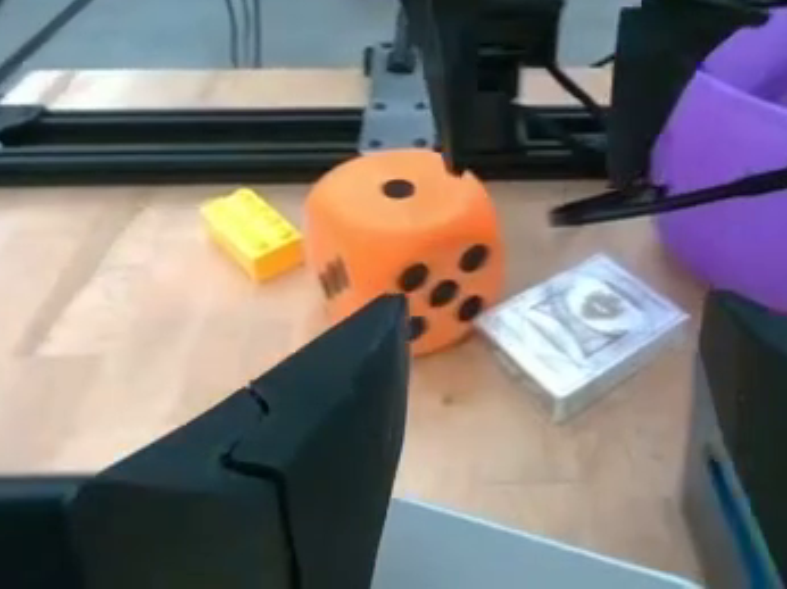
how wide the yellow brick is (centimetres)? 3.9 centimetres
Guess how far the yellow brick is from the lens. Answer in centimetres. 42.8 centimetres
